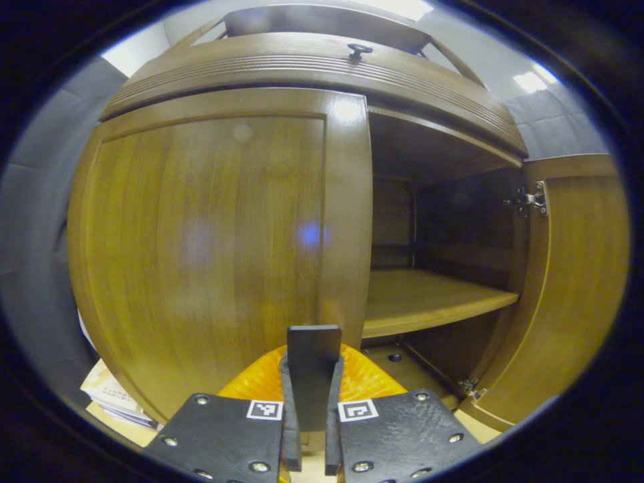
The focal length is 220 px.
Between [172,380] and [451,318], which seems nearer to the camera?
[172,380]

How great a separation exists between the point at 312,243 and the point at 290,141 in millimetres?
79

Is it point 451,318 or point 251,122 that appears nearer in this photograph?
point 251,122

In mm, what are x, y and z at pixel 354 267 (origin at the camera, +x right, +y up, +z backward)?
(22, -20, -139)

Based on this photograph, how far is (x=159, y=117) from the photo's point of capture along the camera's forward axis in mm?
105

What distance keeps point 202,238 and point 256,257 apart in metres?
0.039

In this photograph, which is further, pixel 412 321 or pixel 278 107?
pixel 412 321

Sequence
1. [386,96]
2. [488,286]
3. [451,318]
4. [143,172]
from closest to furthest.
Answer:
[143,172], [386,96], [451,318], [488,286]

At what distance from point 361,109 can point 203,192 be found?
0.137 m

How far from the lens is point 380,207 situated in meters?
0.538

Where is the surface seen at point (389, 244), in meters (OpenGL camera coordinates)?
(0.179, -0.009, -0.547)

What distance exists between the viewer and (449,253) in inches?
15.85

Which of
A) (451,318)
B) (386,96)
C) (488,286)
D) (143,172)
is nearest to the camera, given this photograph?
(143,172)

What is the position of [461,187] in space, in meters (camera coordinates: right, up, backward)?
(0.286, 0.124, -0.357)

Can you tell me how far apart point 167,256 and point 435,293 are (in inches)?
12.48

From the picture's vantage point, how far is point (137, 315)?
0.369 ft

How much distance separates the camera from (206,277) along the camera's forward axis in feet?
0.403

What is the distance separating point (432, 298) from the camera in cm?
24.7

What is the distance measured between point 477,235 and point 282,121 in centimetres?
37.9

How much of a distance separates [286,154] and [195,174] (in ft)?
0.205

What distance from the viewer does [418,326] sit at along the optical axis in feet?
0.577

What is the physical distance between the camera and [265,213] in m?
0.128

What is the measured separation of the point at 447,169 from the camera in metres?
0.322
